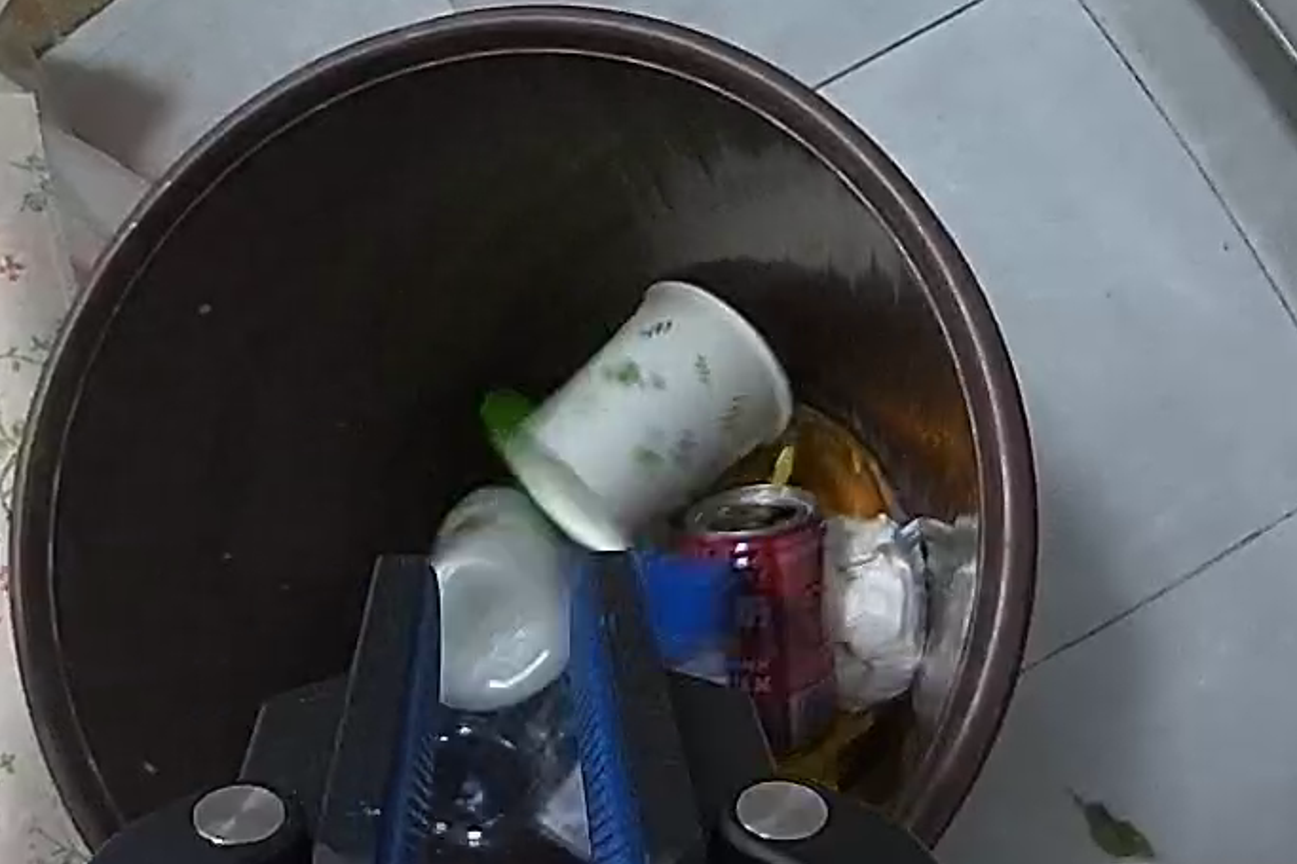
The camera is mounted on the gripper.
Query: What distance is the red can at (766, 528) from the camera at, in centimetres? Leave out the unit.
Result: 38.5
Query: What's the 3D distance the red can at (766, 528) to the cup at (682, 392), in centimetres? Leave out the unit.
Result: 5.6
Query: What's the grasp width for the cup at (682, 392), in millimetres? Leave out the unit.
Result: 64
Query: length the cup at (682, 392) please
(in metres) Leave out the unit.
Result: 0.099
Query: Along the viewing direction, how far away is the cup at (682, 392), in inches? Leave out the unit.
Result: 15.9
